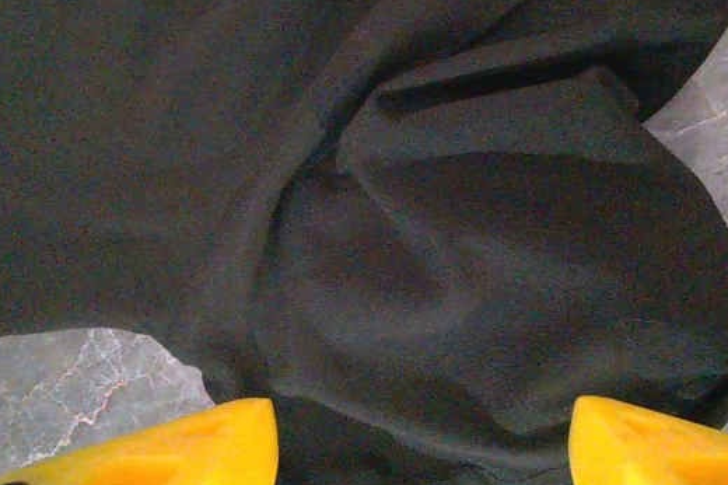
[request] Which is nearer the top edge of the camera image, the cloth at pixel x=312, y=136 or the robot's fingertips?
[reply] the cloth at pixel x=312, y=136
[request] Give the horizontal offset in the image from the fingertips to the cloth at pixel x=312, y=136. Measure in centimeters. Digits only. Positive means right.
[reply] -2.8
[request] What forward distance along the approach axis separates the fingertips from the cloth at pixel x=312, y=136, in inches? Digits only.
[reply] 2.6
